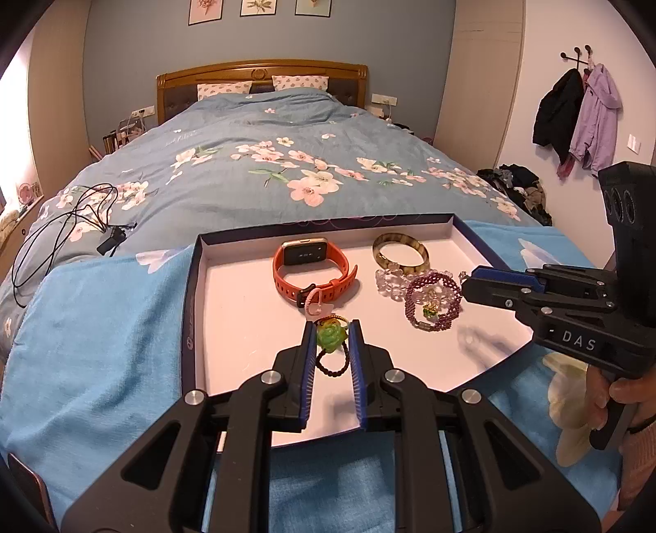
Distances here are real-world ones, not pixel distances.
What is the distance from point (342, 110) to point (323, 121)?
347mm

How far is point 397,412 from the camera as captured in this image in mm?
66

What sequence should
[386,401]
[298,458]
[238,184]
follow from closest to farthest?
1. [386,401]
2. [298,458]
3. [238,184]

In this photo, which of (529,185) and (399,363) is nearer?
(399,363)

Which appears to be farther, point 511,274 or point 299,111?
point 299,111

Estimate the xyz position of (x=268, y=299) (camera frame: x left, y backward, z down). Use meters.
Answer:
(0.052, -0.203, 0.029)

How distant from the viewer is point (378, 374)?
8.4cm

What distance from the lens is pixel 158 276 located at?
198mm

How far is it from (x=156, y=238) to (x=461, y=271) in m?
0.44

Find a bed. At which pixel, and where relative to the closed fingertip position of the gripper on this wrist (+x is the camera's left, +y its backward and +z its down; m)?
(254, 135), offset (0.253, -0.606, -0.461)

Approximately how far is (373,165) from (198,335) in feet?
2.50

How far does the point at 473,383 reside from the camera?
0.513 feet

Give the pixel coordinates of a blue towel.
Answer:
[102,328]

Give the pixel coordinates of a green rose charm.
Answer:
(331, 336)

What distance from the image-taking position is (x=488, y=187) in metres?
0.78

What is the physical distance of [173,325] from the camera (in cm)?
16.8

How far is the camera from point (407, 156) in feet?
2.96

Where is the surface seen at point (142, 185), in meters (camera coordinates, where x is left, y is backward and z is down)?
(0.571, -0.581, -0.240)

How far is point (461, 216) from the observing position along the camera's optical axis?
537mm

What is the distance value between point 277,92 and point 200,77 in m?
0.71
